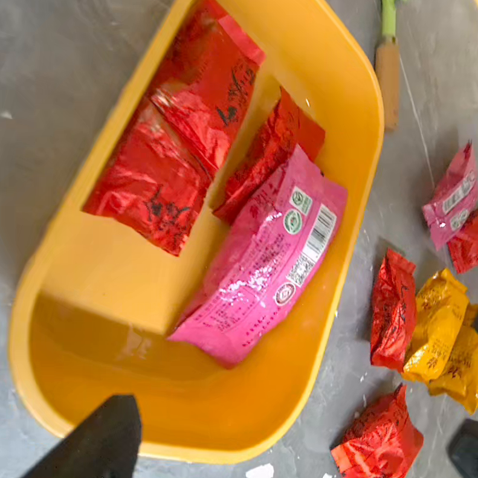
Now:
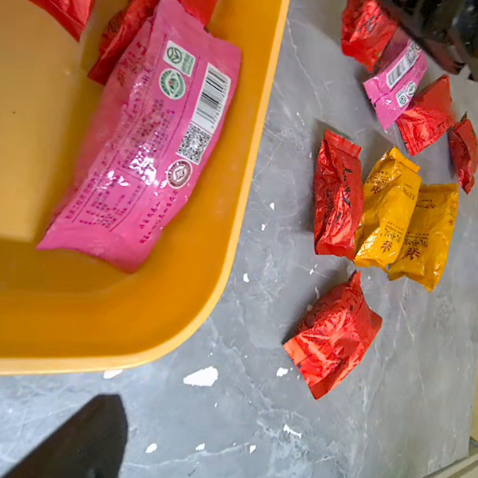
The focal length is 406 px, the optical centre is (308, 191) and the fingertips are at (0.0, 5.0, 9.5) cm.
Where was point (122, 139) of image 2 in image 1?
[248, 262]
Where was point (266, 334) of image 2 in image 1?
[317, 437]
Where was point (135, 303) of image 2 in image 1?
[228, 398]
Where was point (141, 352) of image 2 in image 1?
[234, 450]
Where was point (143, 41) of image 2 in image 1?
[275, 184]
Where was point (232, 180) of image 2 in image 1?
[322, 299]
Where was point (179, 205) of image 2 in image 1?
[279, 319]
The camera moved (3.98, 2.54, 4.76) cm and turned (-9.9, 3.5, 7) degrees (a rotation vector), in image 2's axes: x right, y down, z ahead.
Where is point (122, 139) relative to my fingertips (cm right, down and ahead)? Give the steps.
In image 1: (248, 262)
Lens distortion: small
Corrected for the turn = (248, 262) rotated by (9.9, -3.5, -7) degrees = (228, 200)
Shift in x = 228 - 122 = 106 px
Pixels from centre = 228 - 308 = -80 px
Depth = (focal length * move right - pixels from centre * move ahead) / shift = (406 * 3.98 - (-80) * 4.76) / 106 = (1615.88 - (-380.8)) / 106 = 1996.68 / 106 = 18.8 cm
Right of the camera = (x - centre x) * depth / focal length = (122 - 308) * 18.8 / 406 = -8.6 cm
Down from the camera = (y - centre y) * depth / focal length = (139 - 191) * 18.8 / 406 = -2.4 cm
From the fingertips = (right, down, depth) - fingertips = (-8.6, -2.4, 18.8) - (0.0, 5.0, 9.5) = (-8.6, -7.4, 9.3) cm
Is that point where the fingertips would close? no
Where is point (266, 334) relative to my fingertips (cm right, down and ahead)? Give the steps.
In image 1: (317, 437)
Lens distortion: small
Corrected for the turn = (317, 437) rotated by (9.9, -3.5, -7) degrees = (316, 348)
Shift in x = 316 - 266 = 50 px
Pixels from centre = 316 - 308 = 8 px
Depth = (focal length * move right - pixels from centre * move ahead) / shift = (406 * 3.98 - 8 * 4.76) / 50 = (1615.88 - 38.08) / 50 = 1577.8 / 50 = 31.6 cm
Right of the camera: about -3.3 cm
Down from the camera: about 10.5 cm
From the fingertips = (right, down, depth) - fingertips = (-3.3, 10.5, 31.6) - (0.0, 5.0, 9.5) = (-3.3, 5.5, 22.1) cm
Is that point where the fingertips would close? no
